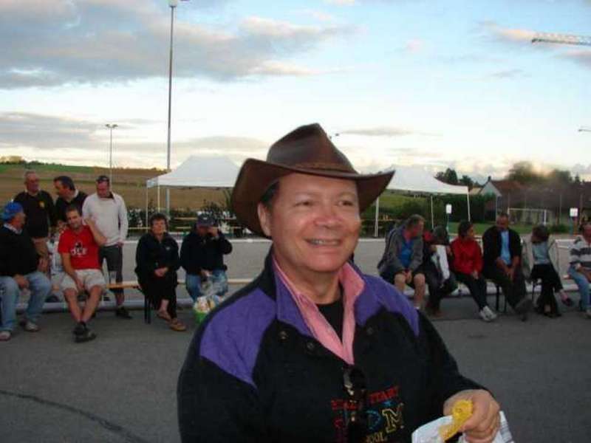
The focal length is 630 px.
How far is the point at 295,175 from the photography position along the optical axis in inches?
79.0

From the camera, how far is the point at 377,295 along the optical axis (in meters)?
2.07

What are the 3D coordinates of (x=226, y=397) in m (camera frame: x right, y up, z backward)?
(-0.18, -0.46, -1.64)

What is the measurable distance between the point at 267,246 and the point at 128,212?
7914 millimetres

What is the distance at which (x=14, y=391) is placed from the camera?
5594 millimetres

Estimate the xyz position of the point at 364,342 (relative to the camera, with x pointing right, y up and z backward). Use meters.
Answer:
(0.21, -0.36, -1.89)

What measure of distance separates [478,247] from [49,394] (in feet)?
21.0

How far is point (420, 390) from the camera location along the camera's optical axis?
198 cm

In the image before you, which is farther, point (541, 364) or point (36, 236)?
point (36, 236)

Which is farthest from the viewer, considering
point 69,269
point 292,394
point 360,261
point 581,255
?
point 360,261

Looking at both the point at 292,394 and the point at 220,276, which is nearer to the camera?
the point at 292,394

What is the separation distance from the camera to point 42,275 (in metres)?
7.81

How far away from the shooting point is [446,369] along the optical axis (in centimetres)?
208

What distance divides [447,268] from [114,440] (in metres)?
5.95

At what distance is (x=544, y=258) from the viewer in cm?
979

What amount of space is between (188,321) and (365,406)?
7.11 meters

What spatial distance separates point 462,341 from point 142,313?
4.43 meters

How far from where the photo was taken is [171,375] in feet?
20.4

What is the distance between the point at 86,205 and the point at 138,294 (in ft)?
7.49

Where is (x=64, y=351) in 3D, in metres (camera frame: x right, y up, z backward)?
(-2.53, -1.43, -6.95)

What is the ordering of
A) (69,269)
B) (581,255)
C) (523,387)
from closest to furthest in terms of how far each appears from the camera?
(523,387), (69,269), (581,255)

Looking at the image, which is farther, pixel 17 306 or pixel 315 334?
pixel 17 306

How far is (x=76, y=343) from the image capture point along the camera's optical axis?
24.0 ft
